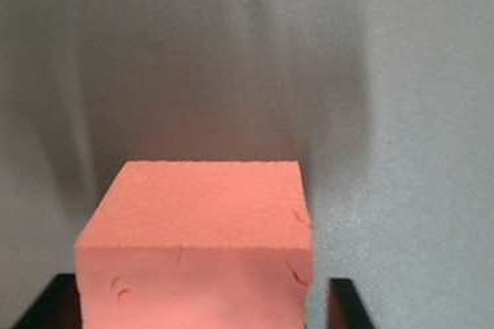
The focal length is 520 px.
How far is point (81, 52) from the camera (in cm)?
17.0
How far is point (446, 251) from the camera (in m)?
0.18
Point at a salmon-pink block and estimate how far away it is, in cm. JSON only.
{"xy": [196, 251], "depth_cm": 11.7}
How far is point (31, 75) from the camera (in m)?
0.17
